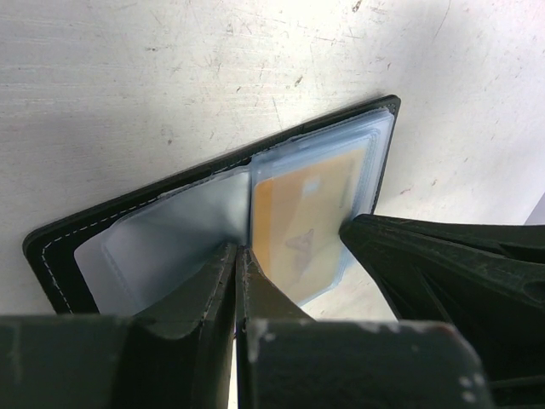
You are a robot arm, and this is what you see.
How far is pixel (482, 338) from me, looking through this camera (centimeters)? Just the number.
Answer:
14.5
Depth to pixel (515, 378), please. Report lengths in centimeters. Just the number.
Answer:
13.2
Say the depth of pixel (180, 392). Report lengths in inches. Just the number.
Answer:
2.1
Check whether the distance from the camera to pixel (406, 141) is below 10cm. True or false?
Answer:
False
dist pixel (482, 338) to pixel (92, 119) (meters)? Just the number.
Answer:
0.156
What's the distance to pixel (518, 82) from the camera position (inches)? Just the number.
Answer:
11.1
